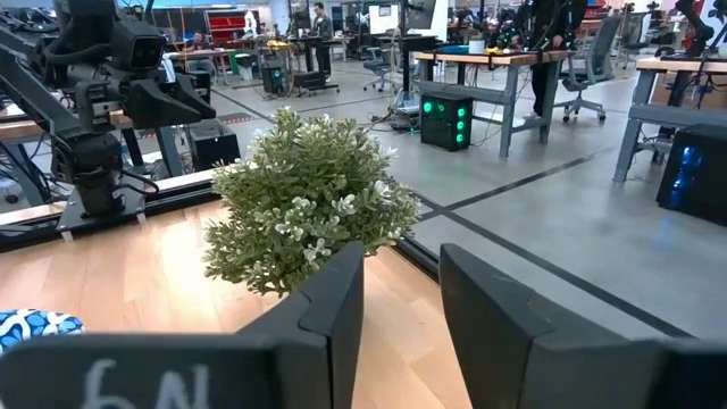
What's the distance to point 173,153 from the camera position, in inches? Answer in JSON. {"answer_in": 74.3}
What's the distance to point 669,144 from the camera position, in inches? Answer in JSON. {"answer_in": 107.0}
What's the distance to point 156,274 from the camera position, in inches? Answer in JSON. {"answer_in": 19.3}
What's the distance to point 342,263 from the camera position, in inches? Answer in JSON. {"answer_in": 3.6}
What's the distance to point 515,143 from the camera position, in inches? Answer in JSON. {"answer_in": 142.9}
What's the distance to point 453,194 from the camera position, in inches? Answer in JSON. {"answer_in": 106.5}
